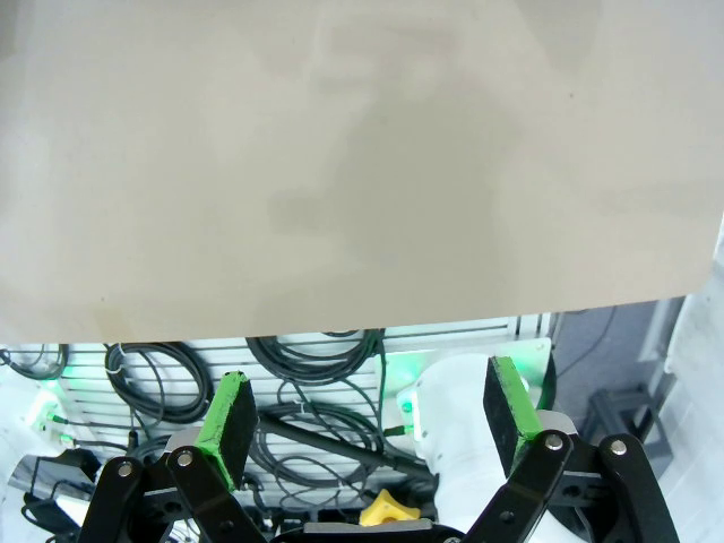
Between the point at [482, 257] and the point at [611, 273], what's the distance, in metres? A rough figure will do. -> 0.12 meters
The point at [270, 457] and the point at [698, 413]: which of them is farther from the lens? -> the point at [698, 413]
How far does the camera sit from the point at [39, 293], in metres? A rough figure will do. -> 0.33 meters
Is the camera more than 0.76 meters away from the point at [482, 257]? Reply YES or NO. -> NO
